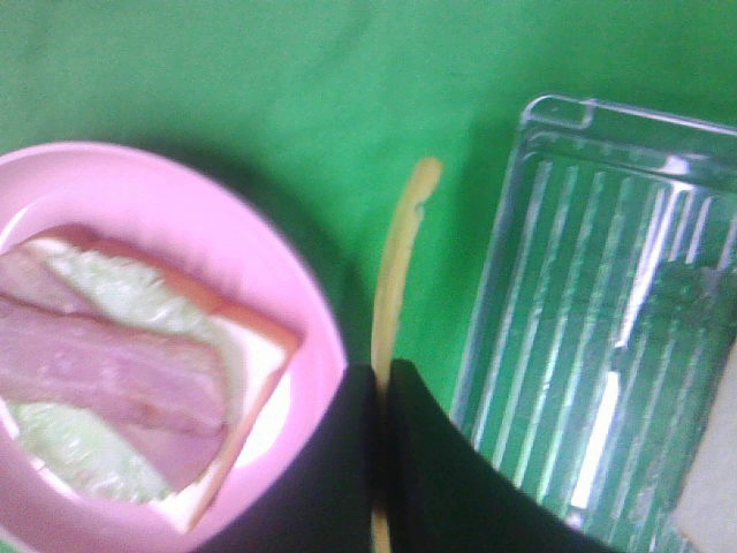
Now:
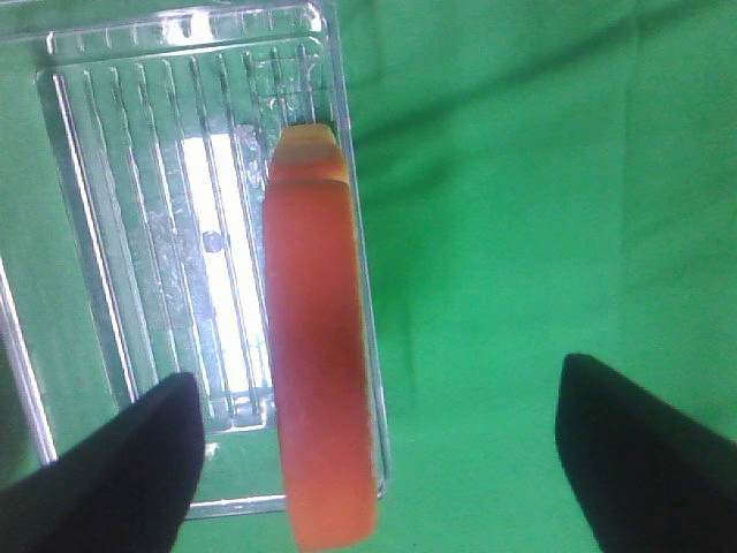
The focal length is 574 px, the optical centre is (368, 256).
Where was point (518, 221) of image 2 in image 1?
out of view
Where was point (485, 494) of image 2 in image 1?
out of view
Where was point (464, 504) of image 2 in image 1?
out of view
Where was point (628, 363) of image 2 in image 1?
out of view
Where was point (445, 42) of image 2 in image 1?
out of view
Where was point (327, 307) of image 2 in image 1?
out of view
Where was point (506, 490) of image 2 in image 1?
out of view
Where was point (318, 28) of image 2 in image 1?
out of view
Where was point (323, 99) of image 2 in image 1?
out of view
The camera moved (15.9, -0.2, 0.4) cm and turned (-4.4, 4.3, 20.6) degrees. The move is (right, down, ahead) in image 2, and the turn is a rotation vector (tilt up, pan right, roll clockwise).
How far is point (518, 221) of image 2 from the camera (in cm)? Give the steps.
Same point in image 1: out of view, so can't triangulate
Estimated depth: about 25.1 cm
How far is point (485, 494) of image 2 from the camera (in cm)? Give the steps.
Same point in image 1: out of view, so can't triangulate
Estimated depth: about 28.4 cm
